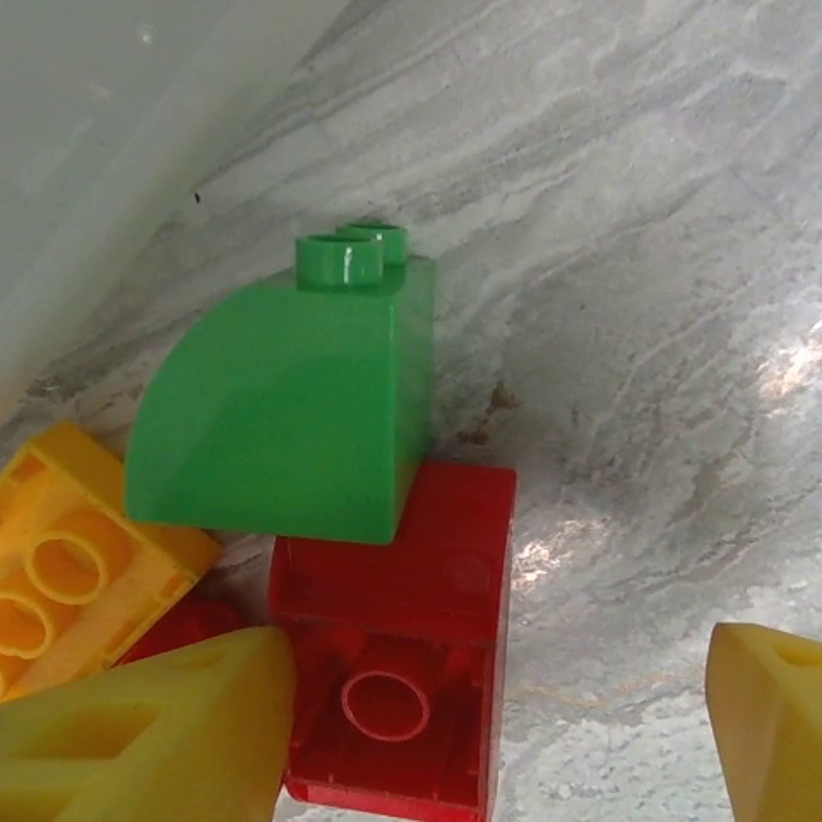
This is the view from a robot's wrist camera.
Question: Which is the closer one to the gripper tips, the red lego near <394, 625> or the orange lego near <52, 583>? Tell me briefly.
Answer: The nearer one: the red lego.

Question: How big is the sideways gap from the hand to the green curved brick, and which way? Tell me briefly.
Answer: About 2.3 cm left.

